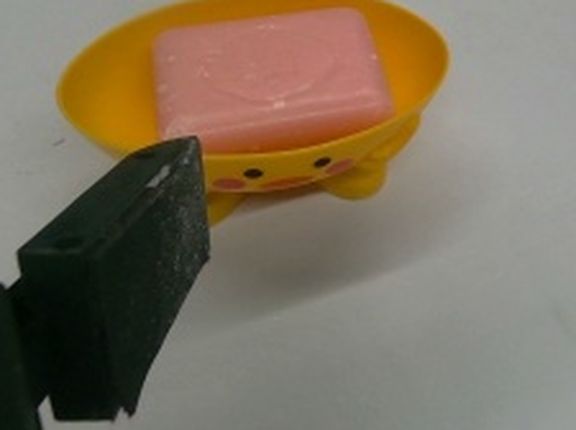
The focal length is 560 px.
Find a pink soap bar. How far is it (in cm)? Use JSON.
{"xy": [270, 80], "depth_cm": 18.0}
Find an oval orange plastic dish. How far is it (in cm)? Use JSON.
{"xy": [108, 80], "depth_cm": 18.8}
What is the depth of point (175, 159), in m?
0.08
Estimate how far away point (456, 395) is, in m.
0.18
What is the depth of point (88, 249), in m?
0.06
